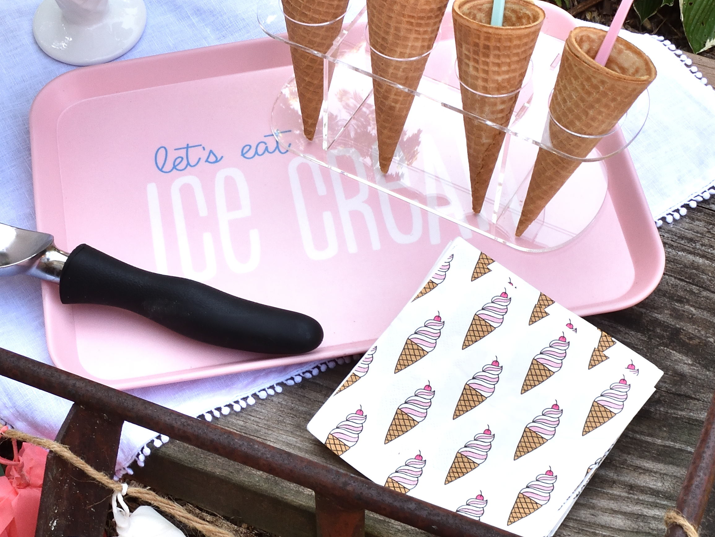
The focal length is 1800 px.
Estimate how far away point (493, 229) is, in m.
0.943
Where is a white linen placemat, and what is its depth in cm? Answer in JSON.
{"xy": [201, 15], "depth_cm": 105.6}
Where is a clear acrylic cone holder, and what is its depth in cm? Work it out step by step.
Position in the image: (446, 134)
Edges: (260, 26), (606, 193)
Size in pixels = √((606 - 260)² + (193 - 26)²) = 384 px
Actual size ≈ 20.6 cm
Depth = focal length · actual size / size in pixels = 1800 · 20.6 / 384 = 96.6 cm
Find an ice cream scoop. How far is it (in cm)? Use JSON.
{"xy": [132, 286], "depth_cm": 89.5}
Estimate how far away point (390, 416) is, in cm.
87.4
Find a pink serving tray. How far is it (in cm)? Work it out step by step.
Position in the image: (259, 216)
Edges: (35, 182), (660, 277)
Size in pixels = √((660 - 35)² + (277 - 182)²) = 632 px
Actual size ≈ 33.8 cm
Depth = focal length · actual size / size in pixels = 1800 · 33.8 / 632 = 96.3 cm
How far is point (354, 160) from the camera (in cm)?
97.6
